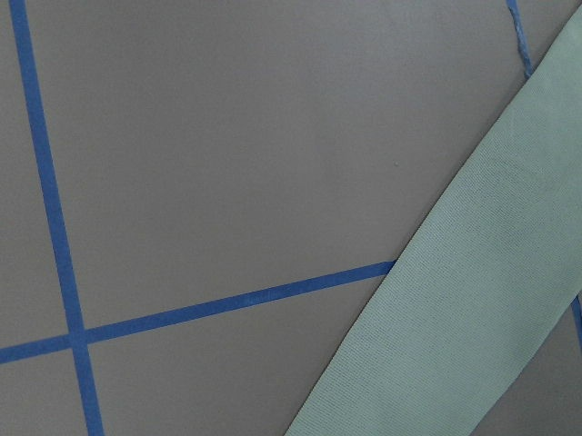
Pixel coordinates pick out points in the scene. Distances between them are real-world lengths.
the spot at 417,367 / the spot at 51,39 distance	37 cm.
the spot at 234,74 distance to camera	32 cm.
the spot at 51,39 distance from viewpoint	30 cm.
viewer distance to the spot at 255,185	32 cm.
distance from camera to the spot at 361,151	34 cm.
